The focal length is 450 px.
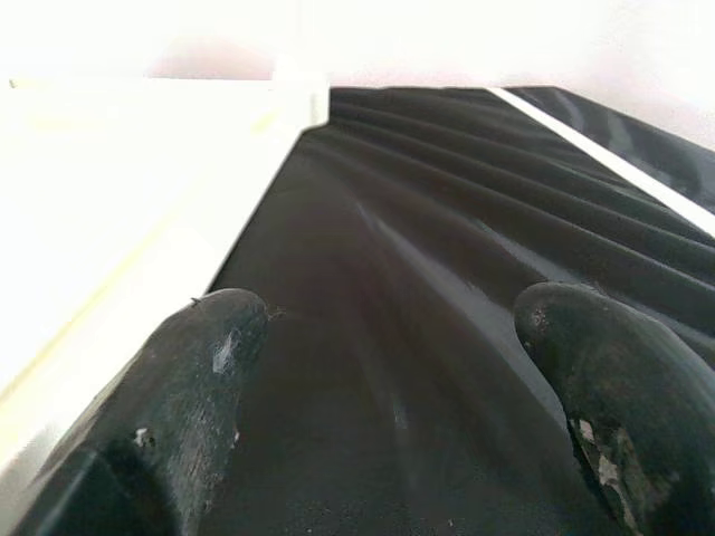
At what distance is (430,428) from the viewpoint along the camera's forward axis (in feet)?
0.457

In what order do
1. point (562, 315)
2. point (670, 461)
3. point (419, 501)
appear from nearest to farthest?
point (670, 461), point (562, 315), point (419, 501)

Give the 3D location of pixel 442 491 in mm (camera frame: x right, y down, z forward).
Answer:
(23, 62, 122)

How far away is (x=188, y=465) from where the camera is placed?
64 millimetres

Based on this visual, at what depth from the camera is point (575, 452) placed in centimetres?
8.3

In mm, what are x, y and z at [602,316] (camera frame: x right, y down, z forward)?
(41, 9, 75)

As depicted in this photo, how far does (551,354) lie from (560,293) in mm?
12

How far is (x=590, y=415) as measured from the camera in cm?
7.2

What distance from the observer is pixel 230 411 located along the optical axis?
76 millimetres

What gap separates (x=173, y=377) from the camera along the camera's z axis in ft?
0.210

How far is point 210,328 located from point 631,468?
66 mm

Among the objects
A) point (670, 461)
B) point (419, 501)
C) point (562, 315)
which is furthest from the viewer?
point (419, 501)

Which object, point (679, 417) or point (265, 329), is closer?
point (679, 417)

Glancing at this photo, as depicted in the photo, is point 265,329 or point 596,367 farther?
point 265,329

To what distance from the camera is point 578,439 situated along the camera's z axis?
0.079 meters

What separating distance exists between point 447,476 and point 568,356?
0.213 ft

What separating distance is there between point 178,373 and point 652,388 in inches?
2.63

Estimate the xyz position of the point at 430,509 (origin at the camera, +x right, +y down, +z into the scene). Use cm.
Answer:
(1.9, 6.5, 11.8)

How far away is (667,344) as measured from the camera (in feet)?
0.217

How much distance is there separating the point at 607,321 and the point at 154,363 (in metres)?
0.070

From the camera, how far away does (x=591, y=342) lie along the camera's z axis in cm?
7.4
